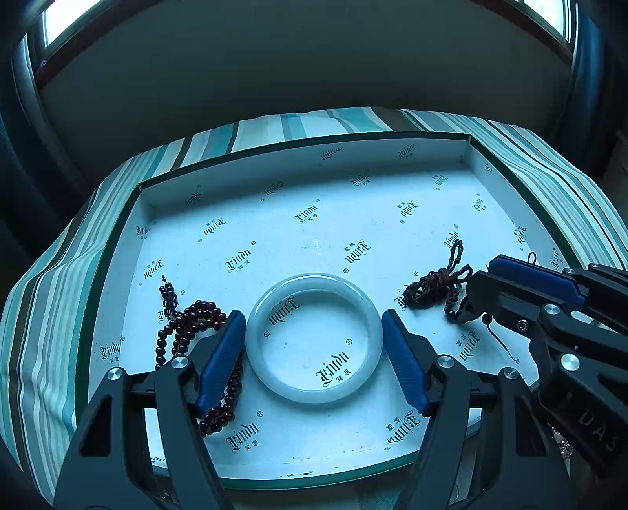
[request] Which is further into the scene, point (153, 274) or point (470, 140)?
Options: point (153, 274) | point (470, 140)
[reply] point (470, 140)
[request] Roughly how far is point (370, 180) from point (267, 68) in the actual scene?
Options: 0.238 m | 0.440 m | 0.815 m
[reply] 0.440 m
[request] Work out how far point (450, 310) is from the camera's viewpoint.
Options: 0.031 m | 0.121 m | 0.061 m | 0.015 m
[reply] 0.121 m
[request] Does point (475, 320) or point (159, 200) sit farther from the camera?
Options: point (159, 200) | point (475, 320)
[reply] point (159, 200)
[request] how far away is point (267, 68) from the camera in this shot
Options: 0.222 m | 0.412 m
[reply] 0.412 m
